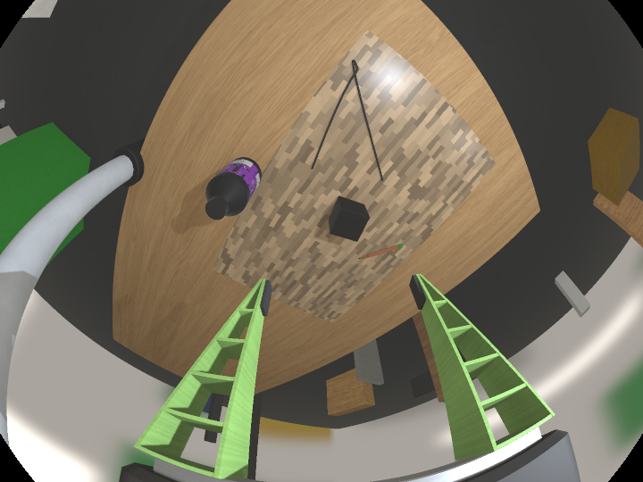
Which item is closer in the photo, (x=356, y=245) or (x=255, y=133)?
(x=255, y=133)

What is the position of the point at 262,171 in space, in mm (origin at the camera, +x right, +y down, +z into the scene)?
(-109, -127, 405)

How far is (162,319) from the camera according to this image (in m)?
0.67

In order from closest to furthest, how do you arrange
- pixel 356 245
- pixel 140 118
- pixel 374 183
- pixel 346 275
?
pixel 374 183 < pixel 356 245 < pixel 346 275 < pixel 140 118

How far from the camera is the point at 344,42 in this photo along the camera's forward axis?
278 millimetres

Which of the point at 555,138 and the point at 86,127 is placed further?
the point at 555,138

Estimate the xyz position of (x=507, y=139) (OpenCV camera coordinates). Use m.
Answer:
(0.402, -0.219, 0.357)

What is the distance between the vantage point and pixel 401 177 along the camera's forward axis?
416mm

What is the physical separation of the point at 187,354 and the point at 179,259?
1.939 ft

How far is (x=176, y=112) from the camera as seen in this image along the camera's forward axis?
326mm

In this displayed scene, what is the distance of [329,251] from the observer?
1.677 feet

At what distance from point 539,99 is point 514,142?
1.11 metres

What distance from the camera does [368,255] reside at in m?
0.51

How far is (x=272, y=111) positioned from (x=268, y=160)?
0.09 m

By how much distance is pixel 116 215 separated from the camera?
1122 mm

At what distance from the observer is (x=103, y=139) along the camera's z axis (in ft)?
2.74

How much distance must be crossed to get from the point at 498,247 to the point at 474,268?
0.307ft
